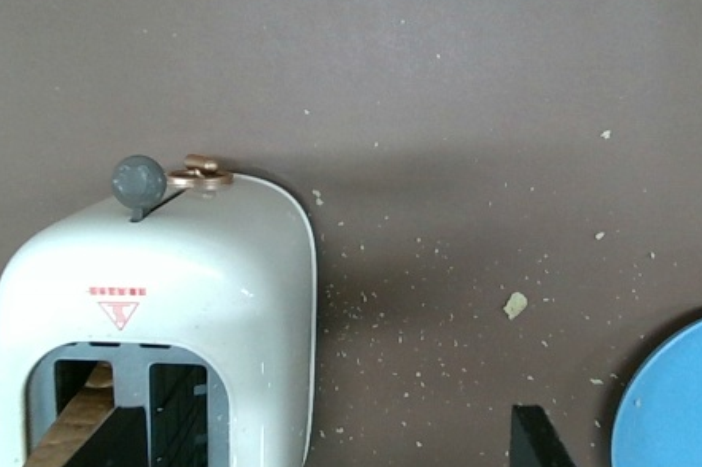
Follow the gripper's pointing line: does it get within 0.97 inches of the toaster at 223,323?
no
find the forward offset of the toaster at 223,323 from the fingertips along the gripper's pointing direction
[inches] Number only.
3.8
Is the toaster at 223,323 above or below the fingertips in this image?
above
